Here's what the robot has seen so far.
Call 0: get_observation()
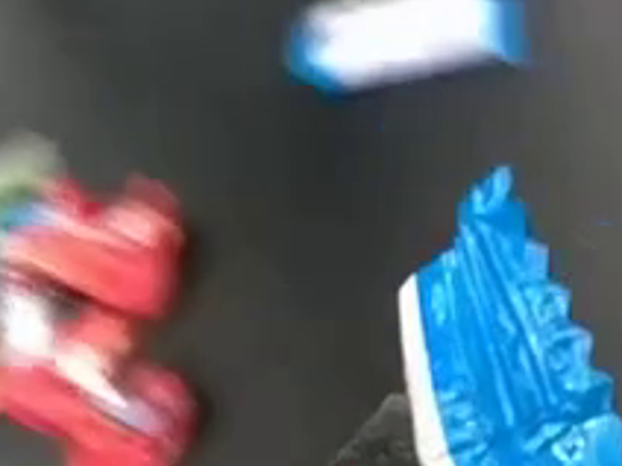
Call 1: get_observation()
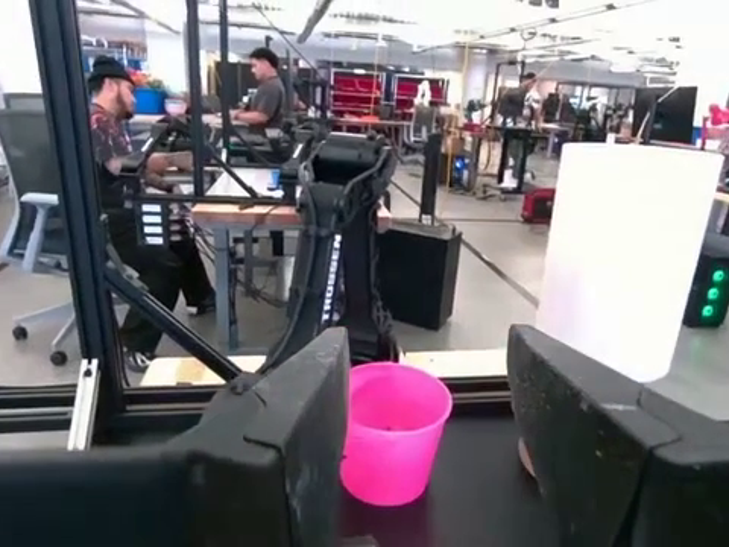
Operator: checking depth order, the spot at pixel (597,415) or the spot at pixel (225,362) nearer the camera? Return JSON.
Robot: {"estimate": "spot at pixel (597,415)"}
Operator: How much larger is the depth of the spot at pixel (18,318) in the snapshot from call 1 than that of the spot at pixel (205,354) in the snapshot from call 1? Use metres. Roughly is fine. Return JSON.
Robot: {"estimate_m": 1.87}
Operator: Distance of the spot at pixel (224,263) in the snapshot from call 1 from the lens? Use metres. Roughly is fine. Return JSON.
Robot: {"estimate_m": 2.06}
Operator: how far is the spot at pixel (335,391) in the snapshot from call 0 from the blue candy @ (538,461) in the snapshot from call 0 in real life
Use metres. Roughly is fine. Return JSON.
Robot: {"estimate_m": 0.30}
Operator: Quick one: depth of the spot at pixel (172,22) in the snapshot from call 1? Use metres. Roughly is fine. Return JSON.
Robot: {"estimate_m": 4.71}
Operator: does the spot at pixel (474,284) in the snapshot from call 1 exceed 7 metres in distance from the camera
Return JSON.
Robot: {"estimate": false}
